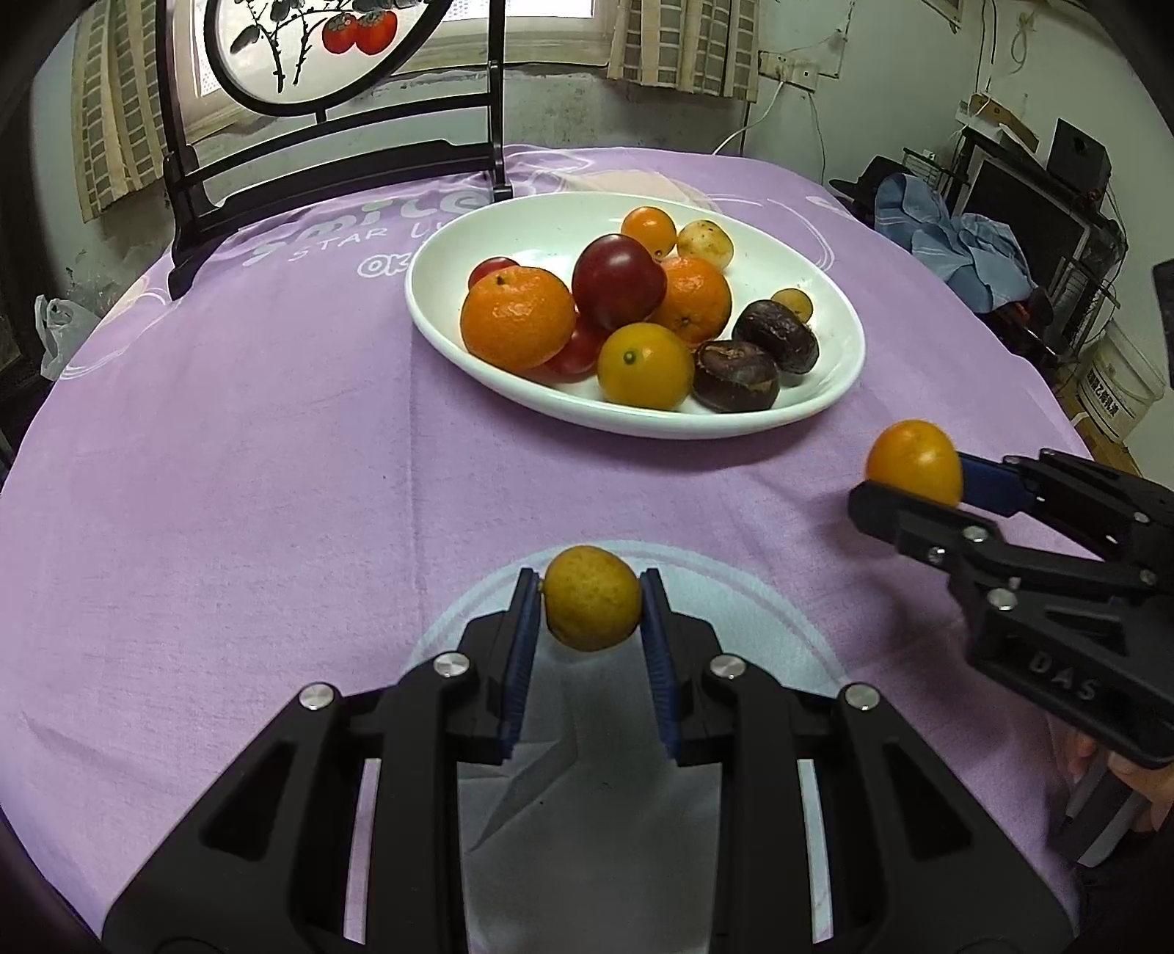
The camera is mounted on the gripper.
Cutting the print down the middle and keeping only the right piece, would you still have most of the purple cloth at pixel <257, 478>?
no
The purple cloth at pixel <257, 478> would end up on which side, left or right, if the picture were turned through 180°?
right
